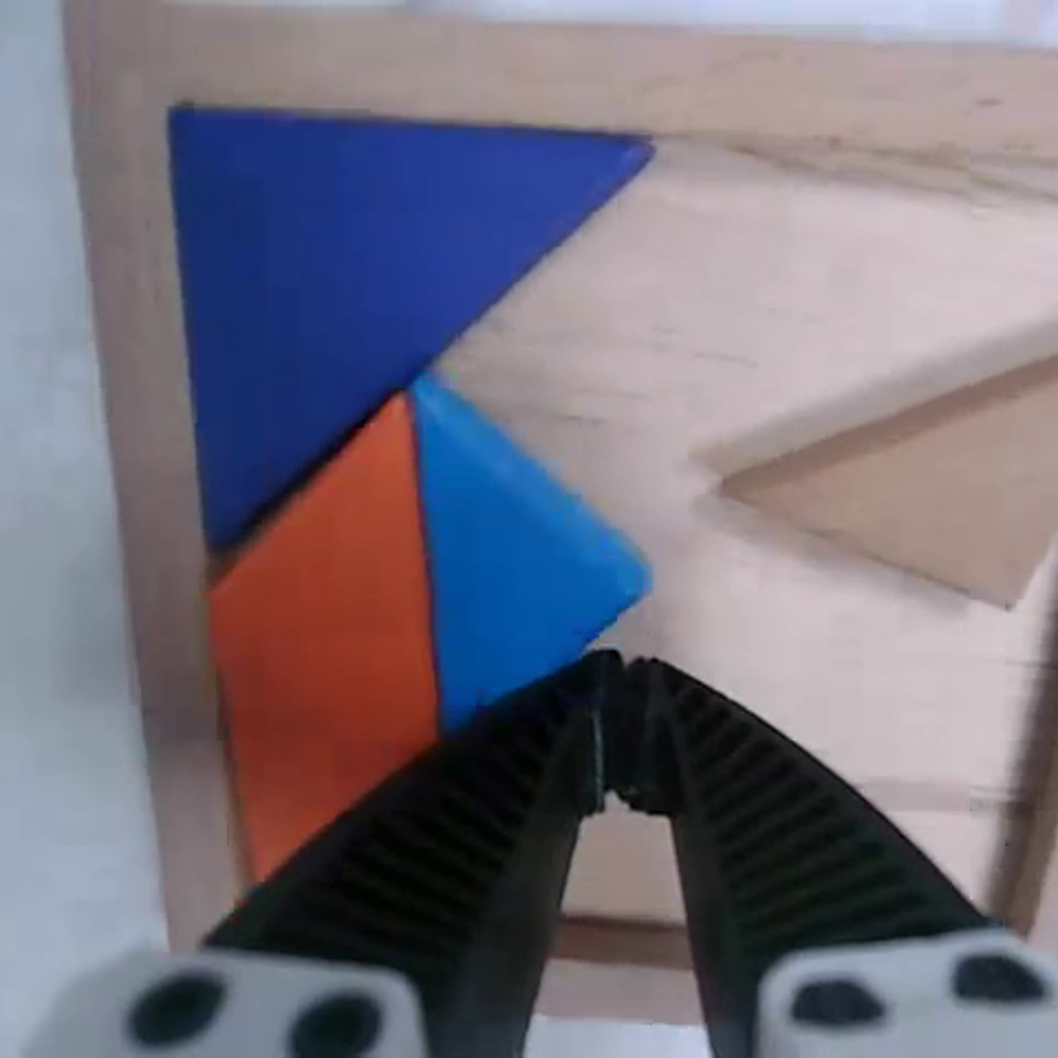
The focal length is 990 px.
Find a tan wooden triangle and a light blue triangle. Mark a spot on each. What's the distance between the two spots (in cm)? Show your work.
Tan wooden triangle: at (953, 490), depth: about 11.5 cm
Light blue triangle: at (532, 574), depth: about 11.8 cm
Gap across the image: about 5.0 cm
Depth gap = 11.8 - 11.5 = 0.3 cm
Total distance = sqrt(gap across the image^2 + depth gap^2) = sqrt(5.0^2 + 0.3^2) = 5.0 cm
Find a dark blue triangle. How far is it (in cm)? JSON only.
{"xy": [347, 243], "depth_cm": 10.7}
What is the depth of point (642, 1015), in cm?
14.0
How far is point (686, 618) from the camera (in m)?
0.126
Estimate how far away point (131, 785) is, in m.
0.130
